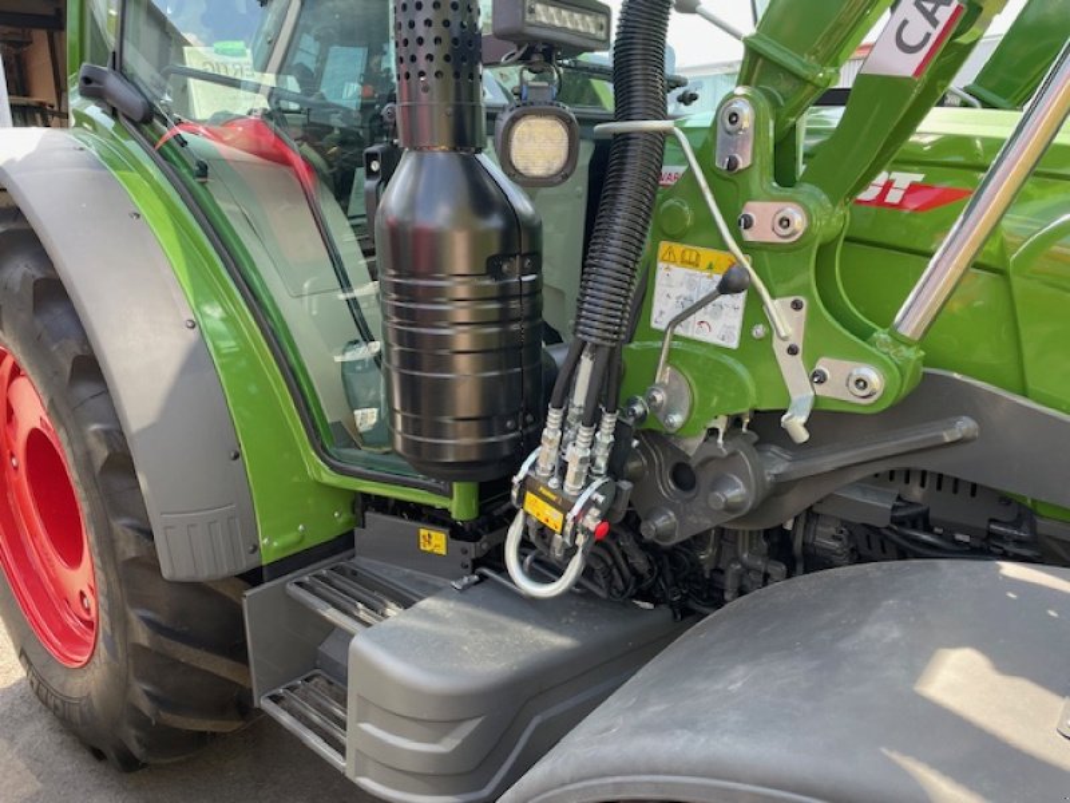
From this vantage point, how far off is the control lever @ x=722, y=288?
215.5 cm

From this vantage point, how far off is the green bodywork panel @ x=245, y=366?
270.5 cm

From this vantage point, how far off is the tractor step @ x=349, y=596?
272.7 cm

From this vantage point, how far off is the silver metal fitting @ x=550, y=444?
233.9 cm

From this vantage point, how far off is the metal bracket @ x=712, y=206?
220.2 cm

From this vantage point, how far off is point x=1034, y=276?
215.6 cm

